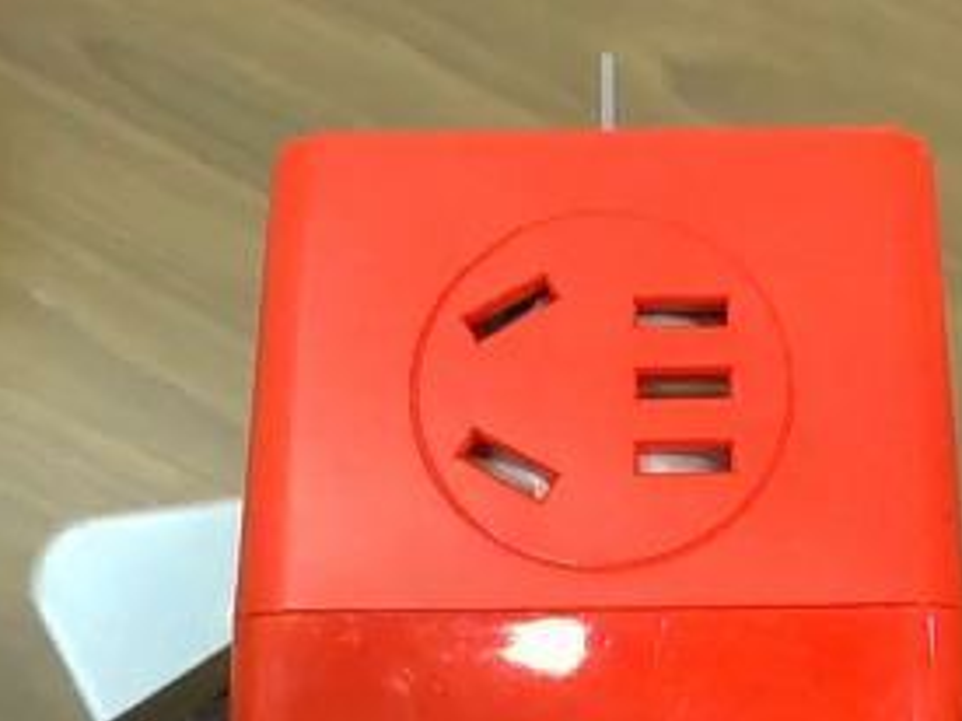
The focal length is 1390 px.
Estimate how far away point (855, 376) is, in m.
0.115
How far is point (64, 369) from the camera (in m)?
0.342
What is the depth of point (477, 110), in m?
0.369
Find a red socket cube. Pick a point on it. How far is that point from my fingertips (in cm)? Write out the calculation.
Where the fingertips would meet: at (619, 633), depth ≈ 14.9 cm
Red socket cube: at (603, 516), depth ≈ 11.0 cm
Ahead = object depth - fingertip depth = 11.0 - 14.9 = -3.9 cm
Right of the fingertips ≈ 0.0 cm
Down from the fingertips ≈ -1.4 cm
Straight-line distance = √(ahead² + right² + down²) = √((-3.9)² + 0.0² + (-1.4)²) = 4.1 cm
